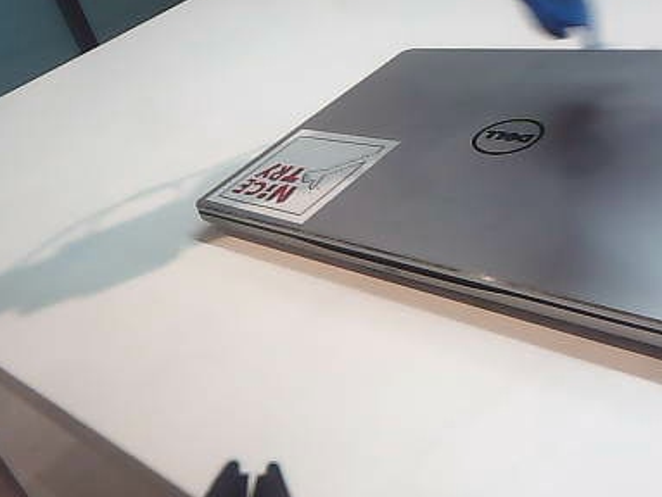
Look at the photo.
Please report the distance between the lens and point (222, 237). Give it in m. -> Looks like 0.483 m.
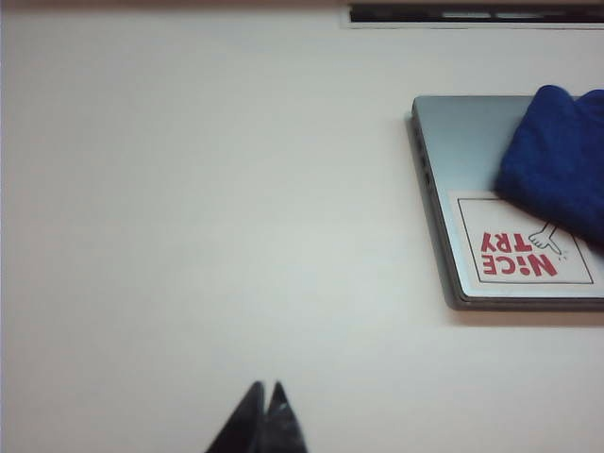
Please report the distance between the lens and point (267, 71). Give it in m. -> Looks like 0.483 m.
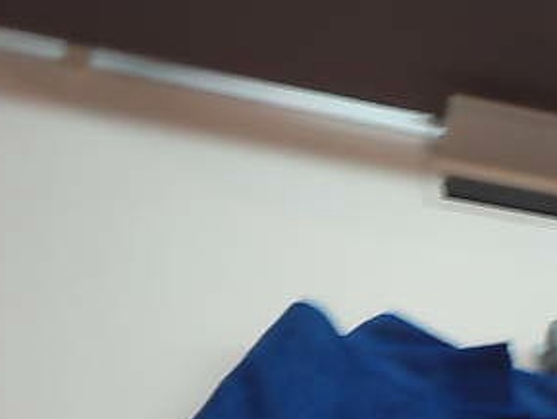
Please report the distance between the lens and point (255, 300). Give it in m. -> Looks like 0.497 m.
